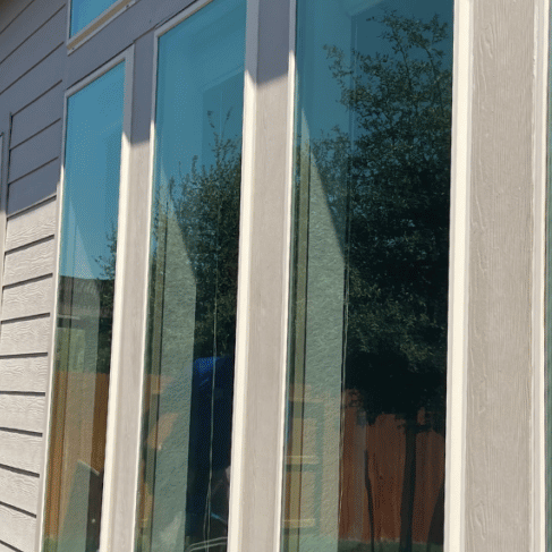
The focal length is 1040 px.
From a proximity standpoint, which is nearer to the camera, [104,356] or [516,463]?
[516,463]

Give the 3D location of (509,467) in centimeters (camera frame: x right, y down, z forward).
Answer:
(54, 44, 241)

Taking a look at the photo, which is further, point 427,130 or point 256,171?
point 256,171

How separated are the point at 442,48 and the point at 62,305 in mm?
2975

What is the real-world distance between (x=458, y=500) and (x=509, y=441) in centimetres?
24

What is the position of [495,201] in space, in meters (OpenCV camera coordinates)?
(0.53, -0.18, 2.53)

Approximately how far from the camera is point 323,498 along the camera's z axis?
10.2 feet

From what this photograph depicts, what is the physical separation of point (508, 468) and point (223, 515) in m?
1.52

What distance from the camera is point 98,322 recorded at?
4884mm

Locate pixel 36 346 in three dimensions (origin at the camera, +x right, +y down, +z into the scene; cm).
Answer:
(-128, 37, 554)

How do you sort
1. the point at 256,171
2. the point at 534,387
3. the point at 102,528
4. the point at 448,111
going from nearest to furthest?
the point at 534,387 < the point at 448,111 < the point at 256,171 < the point at 102,528

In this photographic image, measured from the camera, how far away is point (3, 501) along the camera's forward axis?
5.82 metres

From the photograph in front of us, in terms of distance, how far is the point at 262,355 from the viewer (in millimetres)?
3445

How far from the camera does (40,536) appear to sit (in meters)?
5.21

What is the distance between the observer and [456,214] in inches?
105

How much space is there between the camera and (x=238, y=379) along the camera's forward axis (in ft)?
11.7

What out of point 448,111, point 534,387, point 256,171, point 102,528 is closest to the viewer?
point 534,387

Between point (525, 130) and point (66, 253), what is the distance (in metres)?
3.29

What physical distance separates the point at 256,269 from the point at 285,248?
0.18 m

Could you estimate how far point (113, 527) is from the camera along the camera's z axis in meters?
4.45

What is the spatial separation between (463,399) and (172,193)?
204 centimetres

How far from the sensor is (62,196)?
17.6 ft
